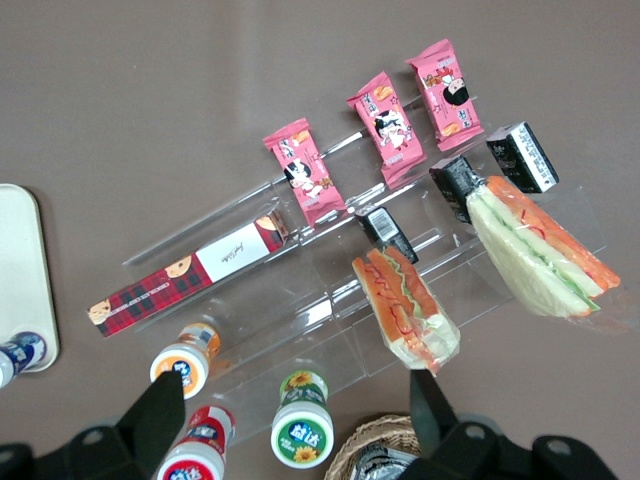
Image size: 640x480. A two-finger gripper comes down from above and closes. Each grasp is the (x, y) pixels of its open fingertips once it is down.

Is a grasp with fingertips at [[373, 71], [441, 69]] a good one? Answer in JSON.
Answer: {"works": false, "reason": "finger_hits_object"}

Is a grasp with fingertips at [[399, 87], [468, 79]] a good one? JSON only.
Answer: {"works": true}

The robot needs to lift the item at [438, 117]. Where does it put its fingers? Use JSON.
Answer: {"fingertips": [[407, 111], [469, 84]]}

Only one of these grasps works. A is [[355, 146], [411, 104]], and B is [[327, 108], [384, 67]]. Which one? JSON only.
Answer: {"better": "A", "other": "off_balance"}

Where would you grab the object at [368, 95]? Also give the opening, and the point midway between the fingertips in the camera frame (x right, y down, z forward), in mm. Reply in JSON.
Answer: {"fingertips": [[355, 148], [415, 113]], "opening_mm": 88, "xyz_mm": [78, -139, 489]}

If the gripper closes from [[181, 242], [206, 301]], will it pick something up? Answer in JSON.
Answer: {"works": true}

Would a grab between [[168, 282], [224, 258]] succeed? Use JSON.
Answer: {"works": false, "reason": "too_narrow"}

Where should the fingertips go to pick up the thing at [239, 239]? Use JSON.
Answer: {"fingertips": [[179, 248], [205, 296]]}

